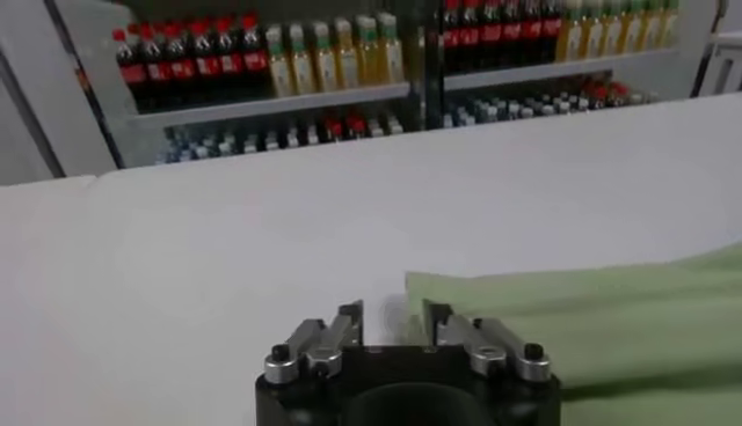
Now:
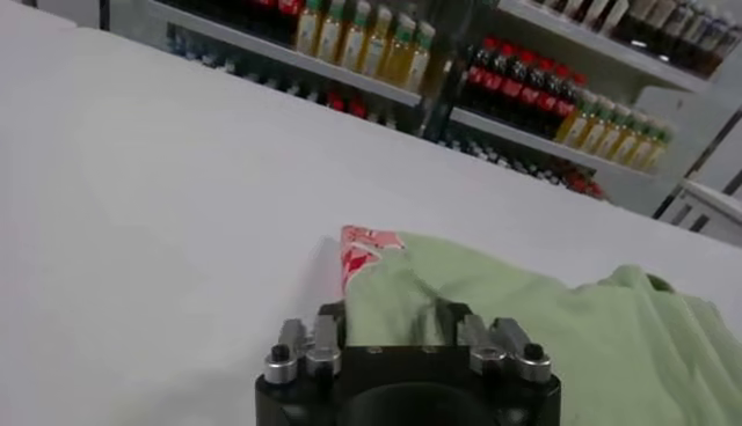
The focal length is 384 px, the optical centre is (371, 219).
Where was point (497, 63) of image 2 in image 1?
[467, 16]
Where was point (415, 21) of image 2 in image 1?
[373, 17]
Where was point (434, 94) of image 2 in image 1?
[419, 75]
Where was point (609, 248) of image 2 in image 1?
[657, 154]
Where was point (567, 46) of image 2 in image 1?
out of view
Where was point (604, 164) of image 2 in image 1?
[618, 60]
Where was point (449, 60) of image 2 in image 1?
[420, 37]
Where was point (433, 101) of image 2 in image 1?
[421, 82]
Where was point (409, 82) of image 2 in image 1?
[392, 76]
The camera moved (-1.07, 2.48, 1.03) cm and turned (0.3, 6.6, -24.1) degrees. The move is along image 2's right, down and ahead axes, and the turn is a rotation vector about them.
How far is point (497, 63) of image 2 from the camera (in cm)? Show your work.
Match in image 1: (467, 16)
Lens distortion: small
With the camera's turn undone = (467, 16) rotated by (-0.3, -6.6, 24.1) degrees = (493, 71)
Disparity in y = 71 - 63 = 8 px, too small to triangulate
Estimated depth ≈ 125.4 cm
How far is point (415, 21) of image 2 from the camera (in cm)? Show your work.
Match in image 1: (373, 17)
Lens distortion: small
With the camera's turn undone = (373, 17) rotated by (-0.3, -6.6, 24.1) degrees = (411, 30)
Disparity in y = 30 - 21 = 9 px, too small to triangulate
Estimated depth ≈ 125.5 cm
